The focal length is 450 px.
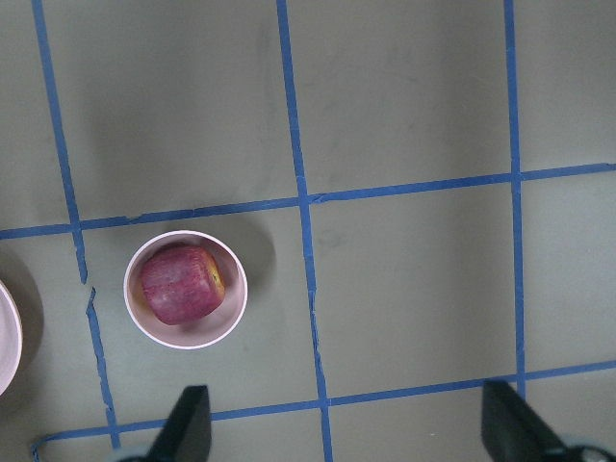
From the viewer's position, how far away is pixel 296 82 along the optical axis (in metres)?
0.46

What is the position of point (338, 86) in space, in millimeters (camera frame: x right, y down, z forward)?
(30, -152, 464)

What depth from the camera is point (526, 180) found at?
0.49 meters

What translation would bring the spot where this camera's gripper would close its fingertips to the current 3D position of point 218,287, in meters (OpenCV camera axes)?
(-0.103, -0.003, 0.282)

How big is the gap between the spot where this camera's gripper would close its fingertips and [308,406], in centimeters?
38.8

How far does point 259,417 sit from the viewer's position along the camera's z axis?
0.52 metres

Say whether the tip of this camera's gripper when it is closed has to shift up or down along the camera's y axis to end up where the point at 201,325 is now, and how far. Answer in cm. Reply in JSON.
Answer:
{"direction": "down", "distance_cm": 3.9}

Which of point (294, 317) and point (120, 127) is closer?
point (120, 127)

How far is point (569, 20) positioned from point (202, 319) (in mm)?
495

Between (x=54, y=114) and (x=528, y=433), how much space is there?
1.624 ft

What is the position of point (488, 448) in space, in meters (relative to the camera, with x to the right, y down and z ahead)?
(0.057, 0.069, 0.142)

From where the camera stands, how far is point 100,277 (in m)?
0.48

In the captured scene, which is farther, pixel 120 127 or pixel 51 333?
pixel 51 333

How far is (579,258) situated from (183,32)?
49.6 centimetres

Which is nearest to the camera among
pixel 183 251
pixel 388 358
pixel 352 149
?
pixel 183 251

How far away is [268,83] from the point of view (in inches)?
18.13

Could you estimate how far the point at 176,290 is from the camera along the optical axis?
0.43 metres

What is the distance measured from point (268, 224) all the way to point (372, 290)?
0.449 ft

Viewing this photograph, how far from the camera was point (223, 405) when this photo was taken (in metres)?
0.51

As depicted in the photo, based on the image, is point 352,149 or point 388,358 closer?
point 352,149

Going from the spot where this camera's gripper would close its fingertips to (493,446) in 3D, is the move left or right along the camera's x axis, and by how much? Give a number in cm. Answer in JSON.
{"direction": "right", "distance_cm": 4.5}

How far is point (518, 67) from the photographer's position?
0.47m

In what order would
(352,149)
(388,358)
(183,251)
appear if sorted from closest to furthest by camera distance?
(183,251), (352,149), (388,358)

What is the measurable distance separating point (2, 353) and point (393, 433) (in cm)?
44.7

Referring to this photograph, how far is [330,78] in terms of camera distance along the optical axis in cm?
46.3

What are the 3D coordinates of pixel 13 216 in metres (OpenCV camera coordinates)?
(-0.310, -0.017, 0.468)

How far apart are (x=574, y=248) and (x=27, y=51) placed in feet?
2.03
